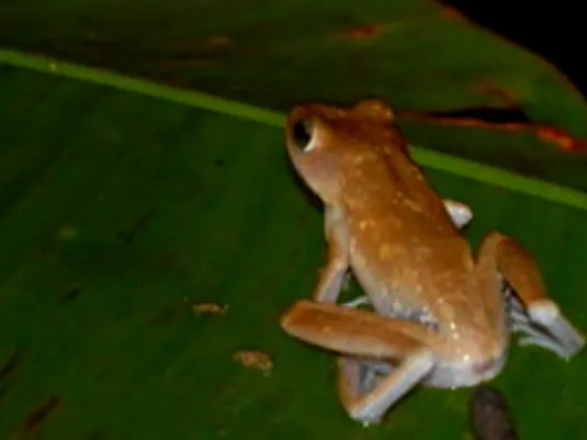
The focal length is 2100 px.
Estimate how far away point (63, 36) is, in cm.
26.7
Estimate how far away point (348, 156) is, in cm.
25.3
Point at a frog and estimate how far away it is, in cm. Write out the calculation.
Position in the image: (405, 269)
Endpoints: (300, 104), (481, 381)
Size in the image = √((481 − 300)² + (381 − 104)²) = 331 px
Physical size ≈ 3.8 cm
Depth = focal length × physical size ÷ size in the image = 2100 × 3.8 ÷ 331 = 24.1 cm
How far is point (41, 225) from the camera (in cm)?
24.6
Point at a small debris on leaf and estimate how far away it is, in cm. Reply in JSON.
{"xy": [495, 430], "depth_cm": 22.6}
